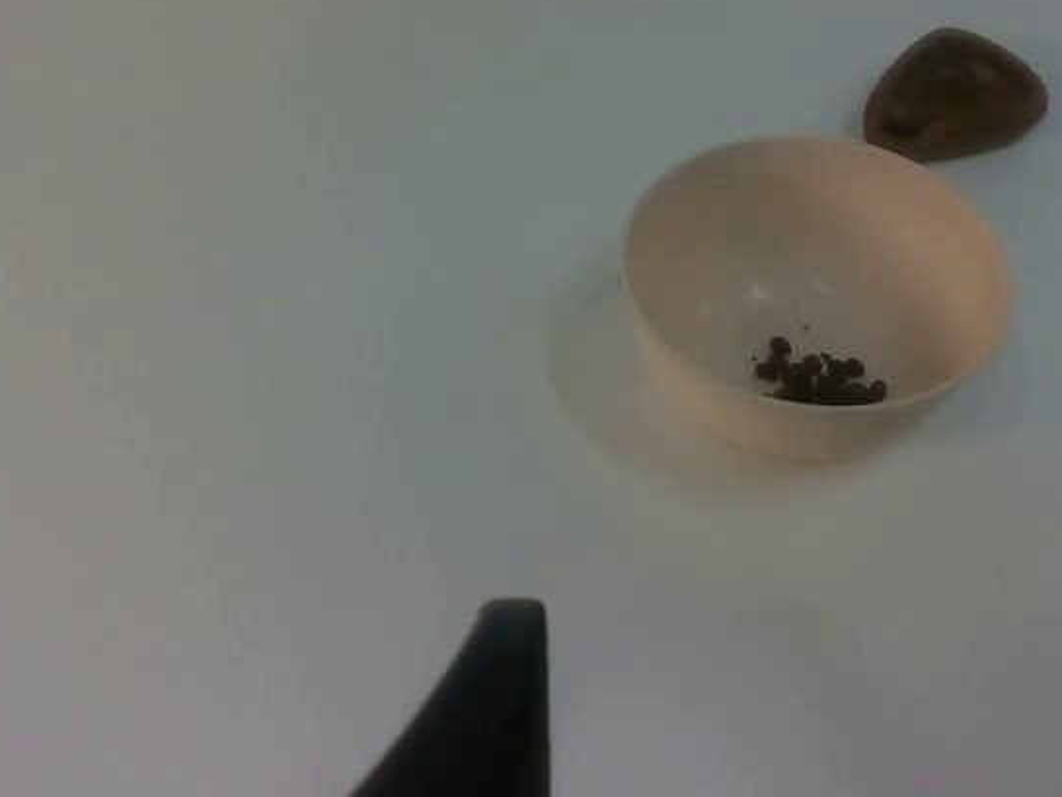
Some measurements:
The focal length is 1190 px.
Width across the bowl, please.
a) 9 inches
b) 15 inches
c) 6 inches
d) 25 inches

c)

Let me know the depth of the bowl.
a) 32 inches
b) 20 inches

b)

